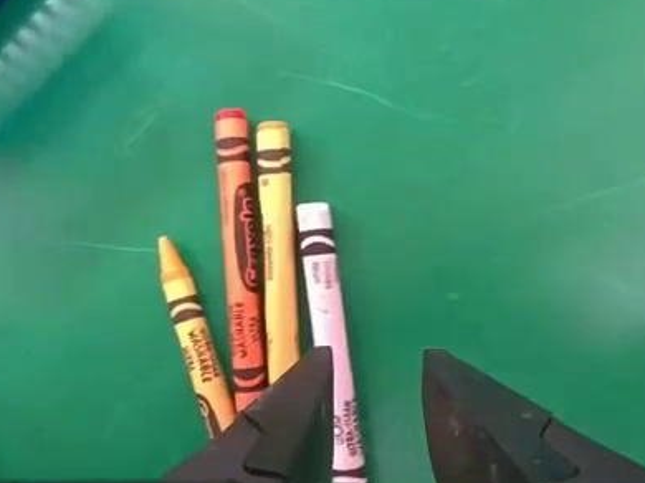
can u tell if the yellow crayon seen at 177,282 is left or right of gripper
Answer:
left
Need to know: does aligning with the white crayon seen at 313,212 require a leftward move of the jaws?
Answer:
Yes.
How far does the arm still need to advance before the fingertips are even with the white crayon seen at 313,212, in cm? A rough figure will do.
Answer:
4
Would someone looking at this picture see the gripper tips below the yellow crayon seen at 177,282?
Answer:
Yes.
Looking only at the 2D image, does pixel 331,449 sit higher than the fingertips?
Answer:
No.
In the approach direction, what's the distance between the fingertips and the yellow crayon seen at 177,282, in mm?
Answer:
43
